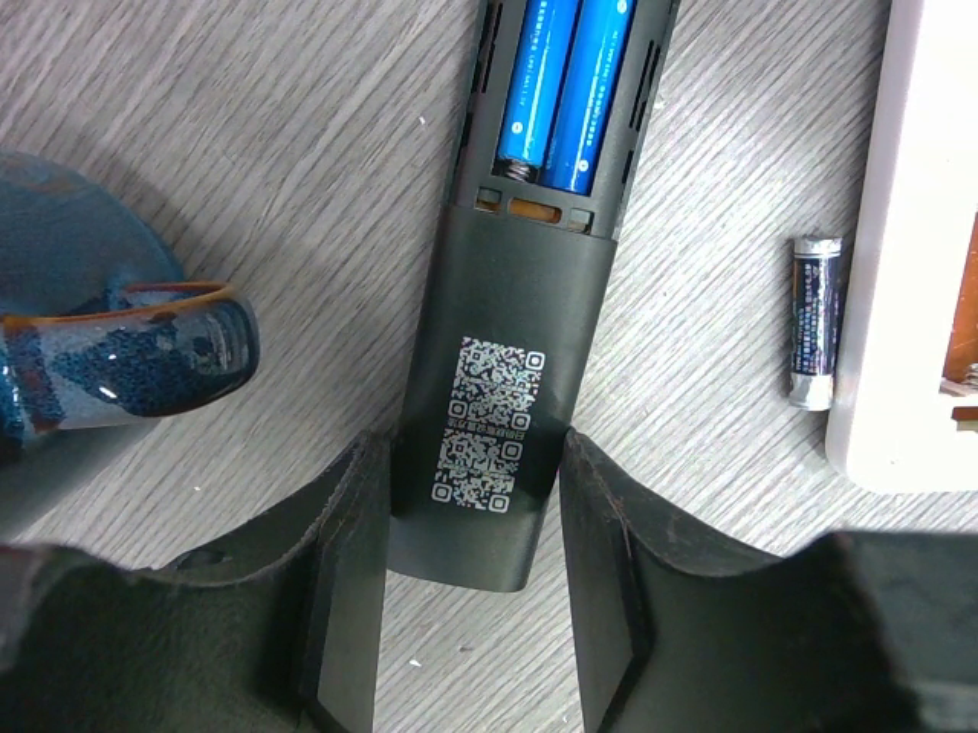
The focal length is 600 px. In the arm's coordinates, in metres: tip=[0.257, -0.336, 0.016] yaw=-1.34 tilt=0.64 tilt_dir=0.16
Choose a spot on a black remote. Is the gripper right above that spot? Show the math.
Black remote: at (505, 382)
Spot straight below the gripper: (476, 443)
Gap right in the image ≈ 0.005 m
Gap up in the image ≈ 0.018 m
Image right, in the arm's axes = (cos(yaw), sin(yaw)) = (cos(-1.34), sin(-1.34)) = (0.229, -0.973)
Image up, in the arm's axes = (-sin(yaw), cos(yaw)) = (0.973, 0.229)
Move = gap right * image right + gap up * image up = 0.005 * (0.229, -0.973) + 0.018 * (0.973, 0.229) = (0.019, -0.001) m
Goal = tip + move = (0.257, -0.336) + (0.019, -0.001) = (0.276, -0.337) m
Length of the move = sqrt(0.019^2 + (-0.001)^2) = 0.019 m
Lined up (within 0.02 m)? 0.019 < 0.02, so yes
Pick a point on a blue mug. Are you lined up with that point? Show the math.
Blue mug: at (107, 351)
Spot straight below the gripper: (476, 443)
Gap right in the image ≈ -0.048 m
Gap up in the image ≈ 0.038 m
Image right, in the arm's axes = (cos(yaw), sin(yaw)) = (cos(-1.34), sin(-1.34)) = (0.229, -0.973)
Image up, in the arm's axes = (-sin(yaw), cos(yaw)) = (0.973, 0.229)
Move = gap right * image right + gap up * image up = -0.048 * (0.229, -0.973) + 0.038 * (0.973, 0.229) = (0.026, 0.055) m
Goal = tip + move = (0.257, -0.336) + (0.026, 0.055) = (0.283, -0.281) m
Length of the move = sqrt(0.026^2 + 0.055^2) = 0.061 m
Lined up (within 0.02 m)? 0.061 >= 0.02, so no
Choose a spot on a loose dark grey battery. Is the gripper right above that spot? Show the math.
Loose dark grey battery: at (815, 319)
Spot straight below the gripper: (476, 443)
Gap right in the image ≈ 0.081 m
Gap up in the image ≈ 0.030 m
Image right, in the arm's axes = (cos(yaw), sin(yaw)) = (cos(-1.34), sin(-1.34)) = (0.229, -0.973)
Image up, in the arm's axes = (-sin(yaw), cos(yaw)) = (0.973, 0.229)
Move = gap right * image right + gap up * image up = 0.081 * (0.229, -0.973) + 0.030 * (0.973, 0.229) = (0.048, -0.072) m
Goal = tip + move = (0.257, -0.336) + (0.048, -0.072) = (0.305, -0.408) m
Length of the move = sqrt(0.048^2 + (-0.072)^2) = 0.087 m
Lined up (within 0.02 m)? 0.087 >= 0.02, so no
